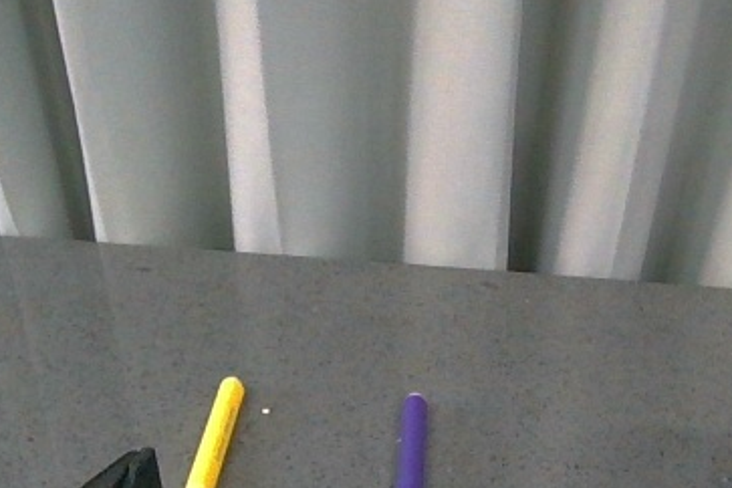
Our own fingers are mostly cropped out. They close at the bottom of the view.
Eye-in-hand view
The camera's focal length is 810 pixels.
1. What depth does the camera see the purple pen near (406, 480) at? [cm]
approximately 44.4 cm
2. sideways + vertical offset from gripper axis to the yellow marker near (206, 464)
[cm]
11.8 cm to the left, then 22.4 cm down
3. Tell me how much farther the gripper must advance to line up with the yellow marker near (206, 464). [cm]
approximately 26.6 cm
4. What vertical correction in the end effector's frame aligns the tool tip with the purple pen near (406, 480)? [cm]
23.2 cm down
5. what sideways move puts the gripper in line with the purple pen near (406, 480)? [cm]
0.8 cm to the left
